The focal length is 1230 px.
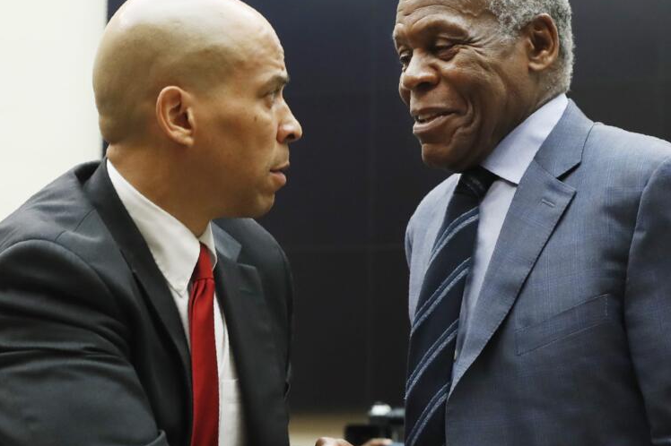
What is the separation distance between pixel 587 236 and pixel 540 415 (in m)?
0.26

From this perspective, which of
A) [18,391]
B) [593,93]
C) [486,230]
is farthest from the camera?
[593,93]

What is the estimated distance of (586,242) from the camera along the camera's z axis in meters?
1.73

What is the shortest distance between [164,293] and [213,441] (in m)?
0.21

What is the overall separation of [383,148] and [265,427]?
4.67 metres

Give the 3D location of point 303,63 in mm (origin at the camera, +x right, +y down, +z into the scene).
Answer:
(-169, -851, 6563)

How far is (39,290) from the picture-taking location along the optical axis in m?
1.57

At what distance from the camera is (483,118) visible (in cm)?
194

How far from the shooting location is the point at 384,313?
627 cm

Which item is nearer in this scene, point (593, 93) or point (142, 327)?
point (142, 327)

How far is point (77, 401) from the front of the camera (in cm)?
151

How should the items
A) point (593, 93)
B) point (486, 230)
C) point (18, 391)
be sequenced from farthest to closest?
point (593, 93) → point (486, 230) → point (18, 391)

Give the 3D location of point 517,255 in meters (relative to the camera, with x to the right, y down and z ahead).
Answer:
(0.26, 0.05, 1.78)

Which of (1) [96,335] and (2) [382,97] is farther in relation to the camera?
(2) [382,97]

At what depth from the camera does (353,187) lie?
6.39 metres

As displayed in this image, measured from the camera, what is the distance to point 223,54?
1.74 m

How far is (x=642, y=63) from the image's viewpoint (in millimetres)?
6181

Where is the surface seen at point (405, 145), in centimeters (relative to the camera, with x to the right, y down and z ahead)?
(36, -40, 635)

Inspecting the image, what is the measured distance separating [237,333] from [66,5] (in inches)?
227

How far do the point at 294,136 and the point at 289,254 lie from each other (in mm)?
4563

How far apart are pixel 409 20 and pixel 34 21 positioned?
5630 mm

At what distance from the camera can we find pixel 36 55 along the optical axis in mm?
7194

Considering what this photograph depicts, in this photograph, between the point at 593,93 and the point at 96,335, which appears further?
the point at 593,93
